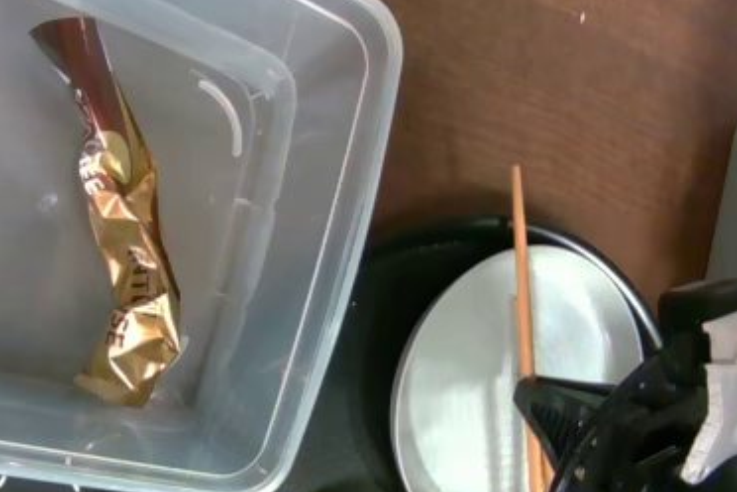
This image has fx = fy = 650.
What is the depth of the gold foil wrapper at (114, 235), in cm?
26.1
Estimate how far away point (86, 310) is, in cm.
29.6
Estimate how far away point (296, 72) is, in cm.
29.9
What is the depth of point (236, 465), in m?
0.232
